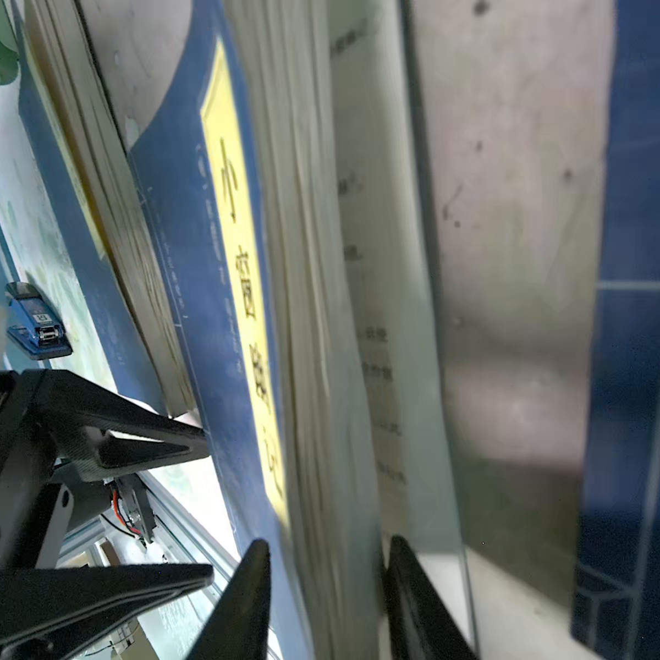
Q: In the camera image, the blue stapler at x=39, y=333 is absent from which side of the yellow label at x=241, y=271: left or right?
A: right
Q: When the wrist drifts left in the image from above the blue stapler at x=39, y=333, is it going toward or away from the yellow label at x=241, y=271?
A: away from
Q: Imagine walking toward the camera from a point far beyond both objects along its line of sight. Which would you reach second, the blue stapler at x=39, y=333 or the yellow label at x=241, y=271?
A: the yellow label
